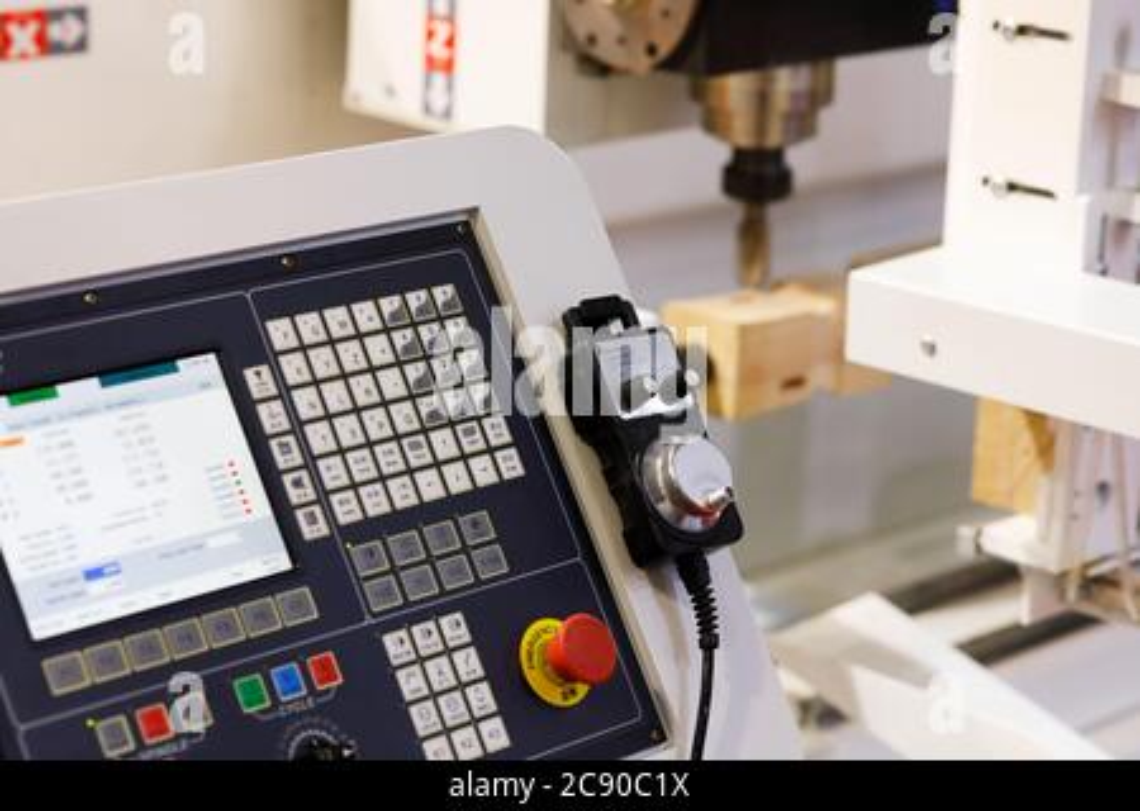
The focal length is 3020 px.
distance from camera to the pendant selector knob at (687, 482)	2.09 meters.
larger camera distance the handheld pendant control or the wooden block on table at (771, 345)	The wooden block on table.
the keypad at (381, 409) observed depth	2.09 meters.
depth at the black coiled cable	2.11 meters.
